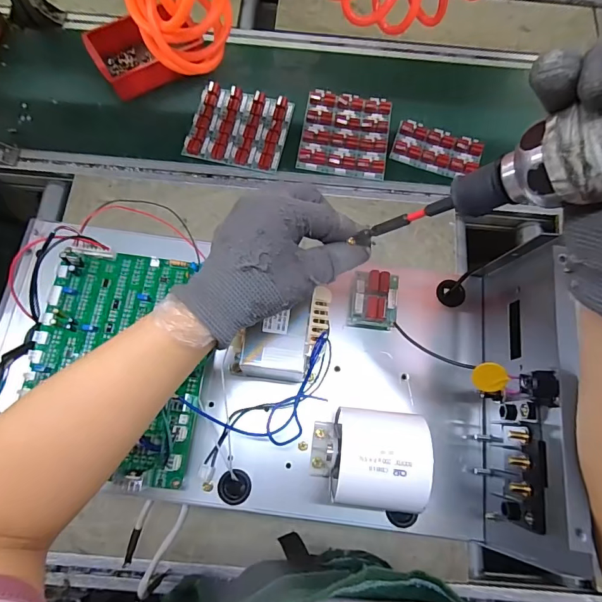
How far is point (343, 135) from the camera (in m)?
0.777
